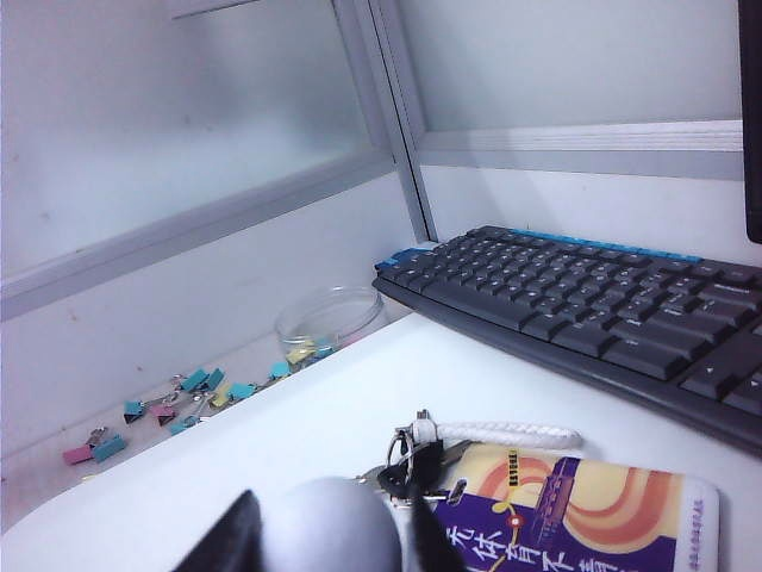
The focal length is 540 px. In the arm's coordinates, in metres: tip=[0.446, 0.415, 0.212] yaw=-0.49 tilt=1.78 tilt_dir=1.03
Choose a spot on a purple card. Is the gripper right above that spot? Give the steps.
Purple card: pixel (572, 507)
Where the gripper would land: (337, 495)
Error right in the image ~ 0.061 m
Error up in the image ~ 0.109 m, after correcting for the viewing angle (in raw pixels, the point is below the landing spot)
Image right, in the arm's axes = (cos(yaw), sin(yaw)) = (cos(-0.49), sin(-0.49)) = (0.882, -0.471)
Image up, in the arm's axes = (-sin(yaw), cos(yaw)) = (0.471, 0.882)
Move = error right * image right + error up * image up = 0.061 * (0.882, -0.471) + 0.109 * (0.471, 0.882) = (0.105, 0.067) m
New position = tip + move = (0.446, 0.415) + (0.105, 0.067) = (0.551, 0.482) m
Distance to move = sqrt(0.105**2 + 0.067**2) = 0.125 m
Lined up (within 0.02 m)? 0.125 >= 0.02, so no
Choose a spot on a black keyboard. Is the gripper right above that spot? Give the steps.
Black keyboard: pixel (595, 310)
Where the gripper would land: (337, 495)
Error right in the image ~ 0.116 m
Error up in the image ~ 0.233 m
Image right, in the arm's axes = (cos(yaw), sin(yaw)) = (cos(-0.49), sin(-0.49)) = (0.882, -0.471)
Image up, in the arm's axes = (-sin(yaw), cos(yaw)) = (0.471, 0.882)
Move = error right * image right + error up * image up = 0.116 * (0.882, -0.471) + 0.233 * (0.471, 0.882) = (0.212, 0.151) m
New position = tip + move = (0.446, 0.415) + (0.212, 0.151) = (0.658, 0.566) m
Distance to move = sqrt(0.212**2 + 0.151**2) = 0.260 m
Lined up (within 0.02 m)? 0.260 >= 0.02, so no
